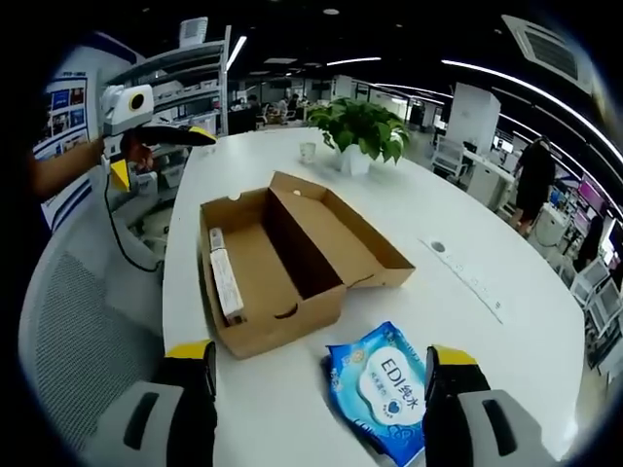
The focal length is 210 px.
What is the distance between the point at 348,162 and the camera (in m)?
0.709

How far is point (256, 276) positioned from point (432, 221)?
509mm

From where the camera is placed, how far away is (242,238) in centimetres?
41.7

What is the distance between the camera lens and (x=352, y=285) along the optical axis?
9.25 inches

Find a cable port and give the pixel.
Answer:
(438, 247)

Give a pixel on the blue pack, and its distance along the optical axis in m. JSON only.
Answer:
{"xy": [385, 385], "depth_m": 0.195}

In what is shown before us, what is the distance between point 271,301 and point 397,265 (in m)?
0.225

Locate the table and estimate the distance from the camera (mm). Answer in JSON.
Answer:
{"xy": [409, 209], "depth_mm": 582}

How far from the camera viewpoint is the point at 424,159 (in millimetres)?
3751

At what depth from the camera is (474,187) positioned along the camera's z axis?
2.293m

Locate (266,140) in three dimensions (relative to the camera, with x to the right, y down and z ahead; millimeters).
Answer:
(-355, -720, 1172)

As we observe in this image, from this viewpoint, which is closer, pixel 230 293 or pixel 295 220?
pixel 230 293

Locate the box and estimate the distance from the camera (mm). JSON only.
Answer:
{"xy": [255, 255], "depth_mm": 383}

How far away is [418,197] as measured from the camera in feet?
2.196

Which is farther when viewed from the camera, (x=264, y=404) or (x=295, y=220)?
(x=295, y=220)

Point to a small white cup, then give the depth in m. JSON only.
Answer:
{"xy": [308, 151], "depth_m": 0.779}

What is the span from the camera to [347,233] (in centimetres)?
42.6

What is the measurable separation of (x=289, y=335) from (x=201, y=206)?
300 mm

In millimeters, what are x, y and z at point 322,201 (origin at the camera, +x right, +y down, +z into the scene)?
(5, -123, 509)

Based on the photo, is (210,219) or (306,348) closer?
(306,348)

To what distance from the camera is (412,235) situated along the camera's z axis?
0.481 m

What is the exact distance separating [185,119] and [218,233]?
2181 mm
